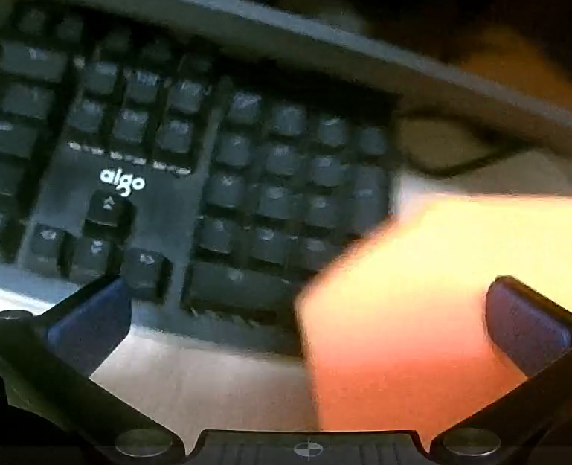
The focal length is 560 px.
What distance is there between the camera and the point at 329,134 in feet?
0.740

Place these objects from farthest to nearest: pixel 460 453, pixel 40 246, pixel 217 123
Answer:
pixel 217 123 → pixel 40 246 → pixel 460 453

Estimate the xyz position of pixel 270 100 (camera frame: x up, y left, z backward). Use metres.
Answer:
(0.053, 0.006, -0.225)

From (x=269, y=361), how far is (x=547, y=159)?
25.0cm

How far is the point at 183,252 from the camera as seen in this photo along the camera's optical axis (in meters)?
0.196

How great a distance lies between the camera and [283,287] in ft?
0.655

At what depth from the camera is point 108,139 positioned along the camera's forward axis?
203mm

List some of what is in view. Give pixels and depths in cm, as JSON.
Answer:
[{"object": "black keyboard", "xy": [45, 130], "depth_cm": 19.7}]

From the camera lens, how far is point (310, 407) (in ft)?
0.656

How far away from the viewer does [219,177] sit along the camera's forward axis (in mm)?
209

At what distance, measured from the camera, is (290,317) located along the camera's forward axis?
19.7 centimetres

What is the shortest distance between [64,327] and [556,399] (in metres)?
0.089

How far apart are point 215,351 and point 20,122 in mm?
112

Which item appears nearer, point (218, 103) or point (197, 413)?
point (197, 413)

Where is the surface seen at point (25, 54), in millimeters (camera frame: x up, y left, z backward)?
(69, 106, -204)

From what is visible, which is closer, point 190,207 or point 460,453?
point 460,453

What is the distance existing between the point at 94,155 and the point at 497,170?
23.7 centimetres

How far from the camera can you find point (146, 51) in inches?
8.66
